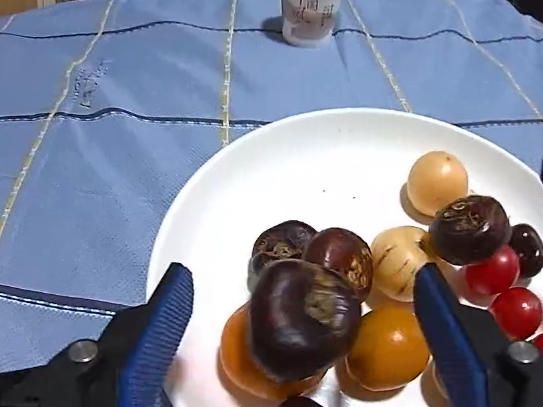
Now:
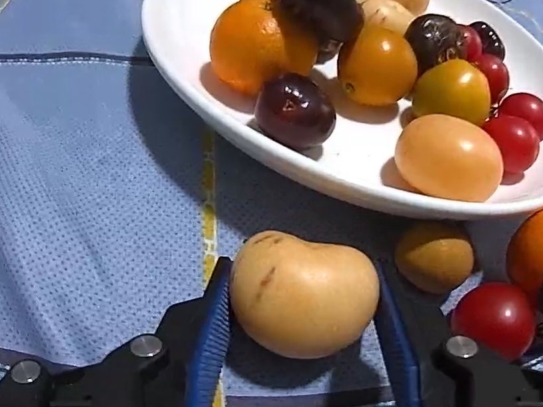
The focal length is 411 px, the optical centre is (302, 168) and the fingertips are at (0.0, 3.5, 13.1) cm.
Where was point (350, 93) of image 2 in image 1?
[364, 384]
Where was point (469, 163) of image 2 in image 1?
out of view
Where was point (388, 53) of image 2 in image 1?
[400, 343]
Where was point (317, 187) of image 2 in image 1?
out of view
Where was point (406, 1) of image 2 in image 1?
[440, 198]
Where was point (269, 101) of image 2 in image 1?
out of view
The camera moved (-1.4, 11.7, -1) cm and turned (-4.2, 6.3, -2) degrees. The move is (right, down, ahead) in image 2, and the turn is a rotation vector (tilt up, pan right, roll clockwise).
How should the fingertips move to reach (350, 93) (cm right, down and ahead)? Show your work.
Same point in image 1: (364, 384)
Lens distortion: too large to triangulate
Estimated depth: about 18.3 cm
Right of the camera = (x - centre x) * depth / focal length = (350 - 302) * 18.3 / 411 = 2.1 cm
Down from the camera = (y - centre y) * depth / focal length = (93 - 168) * 18.3 / 411 = -3.3 cm
Offset = (right, down, depth) - fingertips = (2.1, -3.3, 18.3) - (0.0, 3.5, 13.1) = (2.1, -6.8, 5.2) cm
Between the fingers? no
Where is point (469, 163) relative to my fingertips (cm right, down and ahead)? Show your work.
Same point in image 1: out of view, so can't triangulate
Estimated depth: about 14.0 cm
Right of the camera: about 6.1 cm
Down from the camera: about -0.2 cm
Offset = (right, down, depth) - fingertips = (6.1, -0.2, 14.0) - (0.0, 3.5, 13.1) = (6.1, -3.7, 0.9) cm
Between the fingers? no
